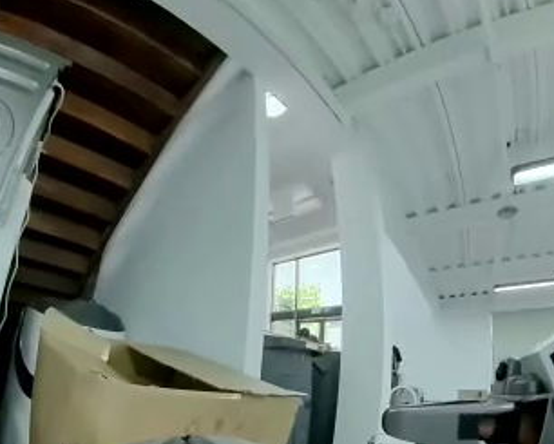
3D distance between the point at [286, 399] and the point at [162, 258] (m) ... 1.11
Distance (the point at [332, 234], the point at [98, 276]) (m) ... 3.01
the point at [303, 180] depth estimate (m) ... 3.22
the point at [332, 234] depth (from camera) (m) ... 3.95
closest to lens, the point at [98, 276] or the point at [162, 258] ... point at [162, 258]
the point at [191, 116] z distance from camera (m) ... 1.90
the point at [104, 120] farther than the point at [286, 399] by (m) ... 0.83
